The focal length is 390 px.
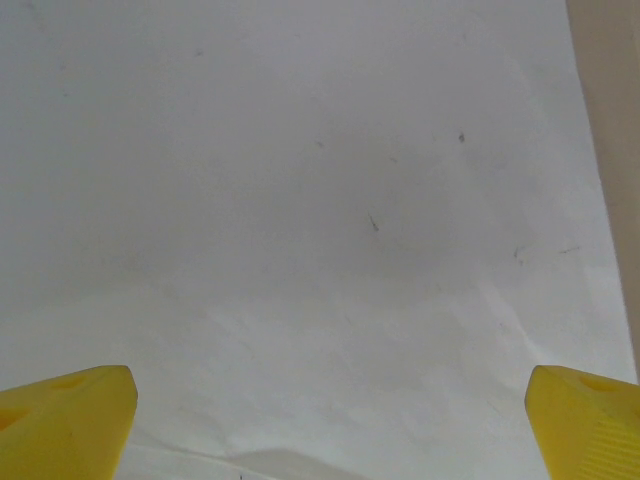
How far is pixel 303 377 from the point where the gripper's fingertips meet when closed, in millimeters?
44

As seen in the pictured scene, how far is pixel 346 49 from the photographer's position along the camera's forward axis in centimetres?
11.5

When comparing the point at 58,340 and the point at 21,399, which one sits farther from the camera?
the point at 58,340

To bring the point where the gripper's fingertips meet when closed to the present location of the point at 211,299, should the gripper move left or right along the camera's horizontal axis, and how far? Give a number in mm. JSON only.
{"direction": "left", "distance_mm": 38}

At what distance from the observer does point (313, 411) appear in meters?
0.136

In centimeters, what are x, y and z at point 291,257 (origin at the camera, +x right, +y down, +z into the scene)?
(-1.1, 0.5, 12.6)

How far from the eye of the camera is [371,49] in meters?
0.116

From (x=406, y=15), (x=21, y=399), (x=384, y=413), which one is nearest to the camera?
(x=21, y=399)

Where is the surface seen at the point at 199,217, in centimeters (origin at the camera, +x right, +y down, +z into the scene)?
(-4.0, -0.7, 12.4)

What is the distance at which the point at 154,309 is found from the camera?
0.129m

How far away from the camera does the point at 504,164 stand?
12.2cm

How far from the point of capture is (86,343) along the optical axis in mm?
131

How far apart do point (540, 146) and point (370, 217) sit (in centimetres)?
5.7

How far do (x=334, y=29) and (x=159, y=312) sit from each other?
104 millimetres

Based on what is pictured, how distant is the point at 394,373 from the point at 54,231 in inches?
4.75

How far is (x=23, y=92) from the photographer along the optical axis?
0.116 metres

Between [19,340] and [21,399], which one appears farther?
[19,340]

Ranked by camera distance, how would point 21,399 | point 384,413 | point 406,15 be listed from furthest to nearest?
point 384,413 > point 406,15 > point 21,399

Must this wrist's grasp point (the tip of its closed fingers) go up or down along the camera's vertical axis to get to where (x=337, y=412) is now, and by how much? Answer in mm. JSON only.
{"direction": "down", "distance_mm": 25}

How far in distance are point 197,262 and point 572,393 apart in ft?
0.345

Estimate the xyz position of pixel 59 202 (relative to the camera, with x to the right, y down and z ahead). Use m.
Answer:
(-0.083, -0.012, 0.122)

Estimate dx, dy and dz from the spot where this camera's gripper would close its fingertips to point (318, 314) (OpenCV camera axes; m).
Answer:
(-0.003, -0.011, 0.037)

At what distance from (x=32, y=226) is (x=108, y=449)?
3.09 inches

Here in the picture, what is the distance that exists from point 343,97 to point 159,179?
6.2 centimetres

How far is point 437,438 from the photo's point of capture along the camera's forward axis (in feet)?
0.457

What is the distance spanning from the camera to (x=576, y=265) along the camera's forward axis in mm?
129

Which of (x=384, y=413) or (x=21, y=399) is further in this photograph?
(x=384, y=413)
